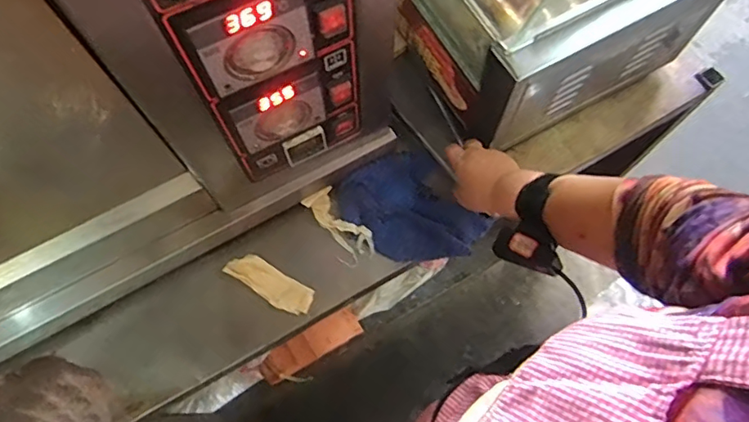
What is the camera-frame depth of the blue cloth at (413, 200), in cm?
73.3
